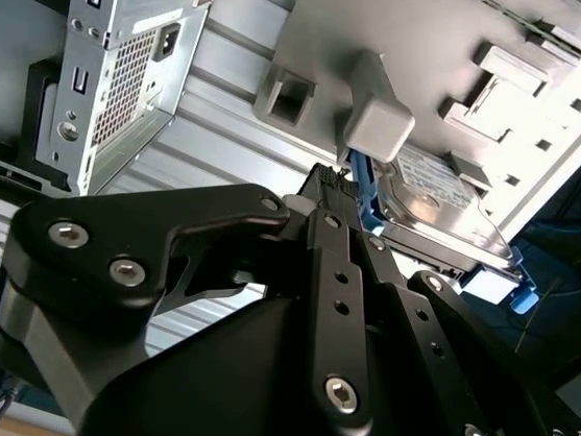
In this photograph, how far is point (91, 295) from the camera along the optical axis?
0.219 feet

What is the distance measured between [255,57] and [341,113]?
0.273 feet

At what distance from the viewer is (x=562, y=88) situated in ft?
1.06

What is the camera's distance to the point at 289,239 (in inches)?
4.43

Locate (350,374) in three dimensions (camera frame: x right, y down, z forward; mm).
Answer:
(10, 26, 68)

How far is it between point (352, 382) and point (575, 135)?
0.38m

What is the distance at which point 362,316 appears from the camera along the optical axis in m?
0.09

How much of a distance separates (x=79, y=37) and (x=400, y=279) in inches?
6.24

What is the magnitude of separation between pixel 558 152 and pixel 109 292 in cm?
39.7

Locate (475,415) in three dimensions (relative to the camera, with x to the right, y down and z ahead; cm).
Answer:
(3.2, 3.5, 7.0)

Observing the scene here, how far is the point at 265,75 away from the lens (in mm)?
341

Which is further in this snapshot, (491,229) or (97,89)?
(491,229)

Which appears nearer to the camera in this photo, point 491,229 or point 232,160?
point 491,229

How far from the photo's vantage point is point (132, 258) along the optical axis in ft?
0.25

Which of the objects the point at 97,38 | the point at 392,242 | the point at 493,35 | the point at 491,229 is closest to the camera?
the point at 97,38

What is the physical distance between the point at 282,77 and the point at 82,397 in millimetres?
280

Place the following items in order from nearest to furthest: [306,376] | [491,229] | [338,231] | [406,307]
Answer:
[306,376] → [406,307] → [338,231] → [491,229]

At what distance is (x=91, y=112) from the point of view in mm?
188

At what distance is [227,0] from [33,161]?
0.19m

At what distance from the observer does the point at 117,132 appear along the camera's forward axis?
0.28 meters

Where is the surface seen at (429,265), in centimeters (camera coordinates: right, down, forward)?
(8.2, 2.8, 24.0)

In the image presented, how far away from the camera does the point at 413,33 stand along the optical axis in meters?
0.31

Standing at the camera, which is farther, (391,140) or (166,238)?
(391,140)
